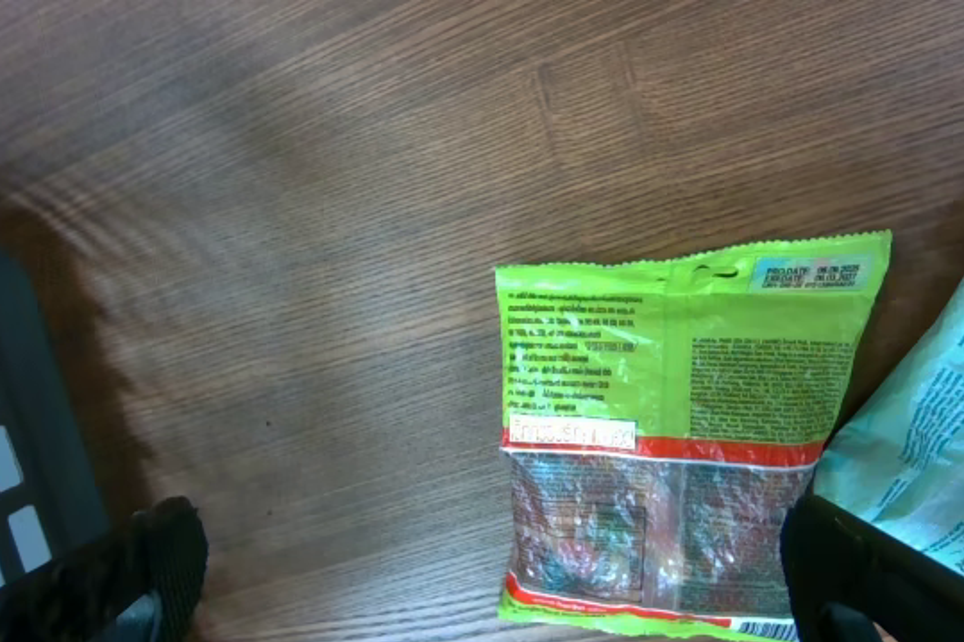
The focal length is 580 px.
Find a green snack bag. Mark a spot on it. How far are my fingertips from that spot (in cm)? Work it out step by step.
Where the fingertips would meet: at (491, 529), depth ≈ 9.5 cm
Green snack bag: at (680, 356), depth ≈ 21.8 cm
Forward = object depth − fingertip depth = 21.8 − 9.5 = 12.3 cm
Right of the fingertips ≈ 7.0 cm
Down from the fingertips ≈ -2.1 cm
Total distance = √(forward² + right² + down²) = √(12.3² + 7.0² + (-2.1)²) = 14.3 cm
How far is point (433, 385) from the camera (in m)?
0.262
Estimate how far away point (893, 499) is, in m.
0.218
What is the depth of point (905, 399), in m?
0.212
